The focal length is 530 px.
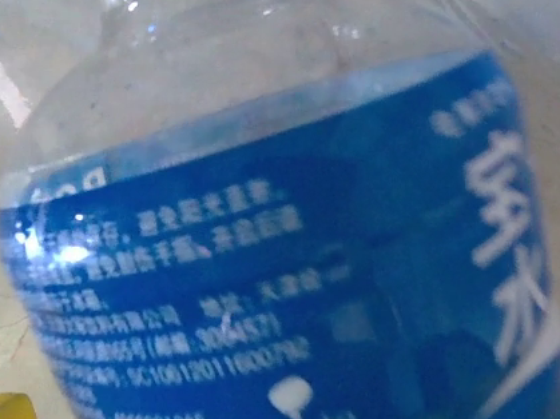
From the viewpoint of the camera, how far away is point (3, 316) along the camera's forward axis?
0.350ft

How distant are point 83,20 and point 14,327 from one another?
0.205ft

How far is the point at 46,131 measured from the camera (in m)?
0.095

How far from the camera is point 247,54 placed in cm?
9.1

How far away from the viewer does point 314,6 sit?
93 mm

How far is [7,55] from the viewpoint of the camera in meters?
0.093

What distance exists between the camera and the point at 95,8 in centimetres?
9.3

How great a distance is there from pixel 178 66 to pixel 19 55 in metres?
0.028

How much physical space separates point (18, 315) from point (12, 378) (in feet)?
0.049

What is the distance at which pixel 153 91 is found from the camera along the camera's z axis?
9.0 centimetres

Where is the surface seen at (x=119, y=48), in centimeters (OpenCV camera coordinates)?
(-2.9, -2.9, 9.5)

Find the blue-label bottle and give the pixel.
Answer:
(296, 287)

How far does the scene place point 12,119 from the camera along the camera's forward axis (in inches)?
3.78

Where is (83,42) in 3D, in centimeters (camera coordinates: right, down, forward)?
(-3.5, -2.9, 9.3)
